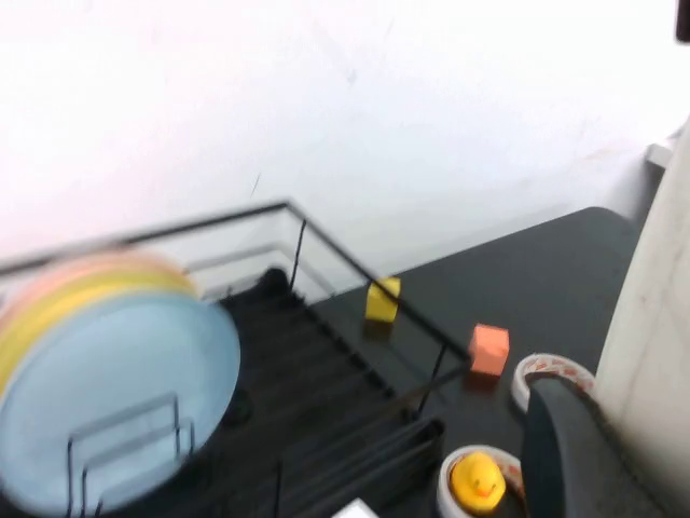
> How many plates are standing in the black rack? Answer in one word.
Three
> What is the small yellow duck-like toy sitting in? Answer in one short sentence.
It is sitting in a white ring-shaped object.
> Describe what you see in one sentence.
A black dish rack holding colorful plates stands on a dark surface by a white wall, with small yellow and orange blocks, white rings and a yellow toy nearby.
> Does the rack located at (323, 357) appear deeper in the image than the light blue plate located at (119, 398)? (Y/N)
Y
